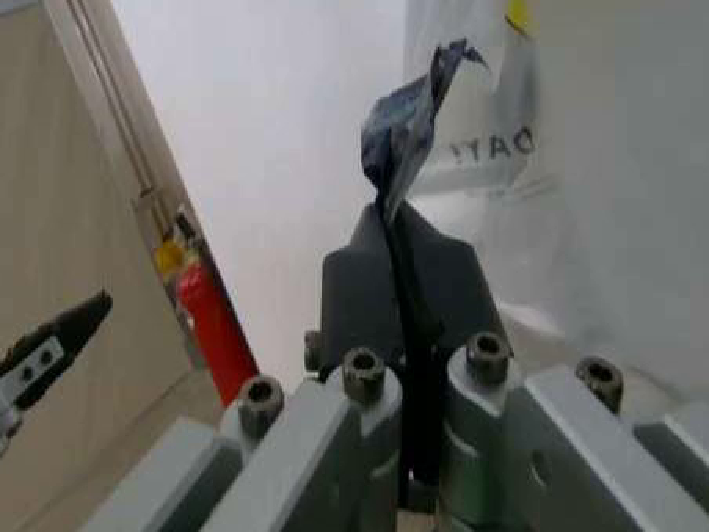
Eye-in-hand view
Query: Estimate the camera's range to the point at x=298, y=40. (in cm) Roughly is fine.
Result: That's 67 centimetres.
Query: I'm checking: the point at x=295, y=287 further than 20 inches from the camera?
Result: Yes
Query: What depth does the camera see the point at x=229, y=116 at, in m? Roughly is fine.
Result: Maybe 0.82 metres.
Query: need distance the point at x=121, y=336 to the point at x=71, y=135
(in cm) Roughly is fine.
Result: Roughly 68 centimetres in a straight line.
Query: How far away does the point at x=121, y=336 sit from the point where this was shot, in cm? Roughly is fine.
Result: That's 218 centimetres.
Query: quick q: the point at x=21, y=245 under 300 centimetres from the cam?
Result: Yes
